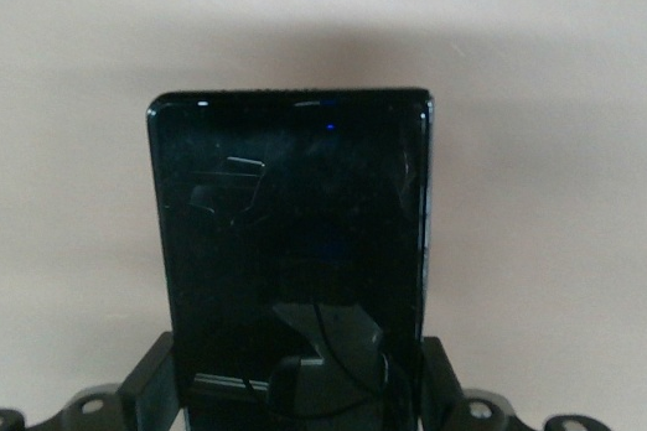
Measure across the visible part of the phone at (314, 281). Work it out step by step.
Actual span ≈ 6.9 cm
Opposite edges: (167, 281), (425, 281)
Apparent span = 425 − 167 = 258 px
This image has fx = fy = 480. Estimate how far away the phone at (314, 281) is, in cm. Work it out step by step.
Depth = focal length × actual span / apparent span = 480 × 6.9 / 258 = 12.8 cm
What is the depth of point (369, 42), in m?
0.189
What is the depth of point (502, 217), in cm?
21.4
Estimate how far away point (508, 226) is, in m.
0.215
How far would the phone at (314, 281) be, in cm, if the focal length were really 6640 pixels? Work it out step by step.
Depth = focal length × actual span / apparent span = 6640 × 6.9 / 258 = 177.6 cm
